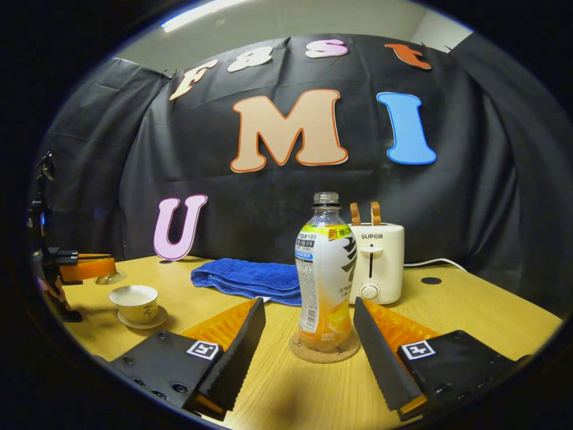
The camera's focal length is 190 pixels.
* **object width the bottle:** 4.5 cm
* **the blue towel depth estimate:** 33.4 cm
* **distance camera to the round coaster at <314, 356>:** 14.7 cm
